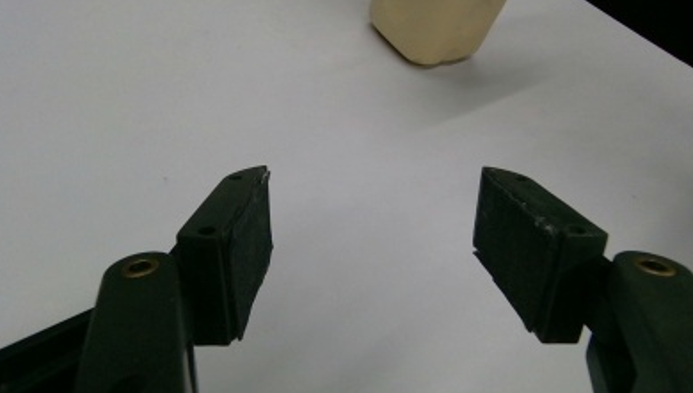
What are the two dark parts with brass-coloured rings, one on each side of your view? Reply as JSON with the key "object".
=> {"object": "gripper fingers"}
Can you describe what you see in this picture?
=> My open black gripper is over a plain white surface, with part of a beige object visible at the top edge.
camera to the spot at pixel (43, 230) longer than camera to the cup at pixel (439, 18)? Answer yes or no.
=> No.
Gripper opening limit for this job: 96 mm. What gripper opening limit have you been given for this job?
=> 96 mm
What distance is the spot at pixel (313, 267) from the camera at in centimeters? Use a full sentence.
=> From the look of it, the spot at pixel (313, 267) is 18.9 centimeters from the camera.
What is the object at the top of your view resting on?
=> a white surface
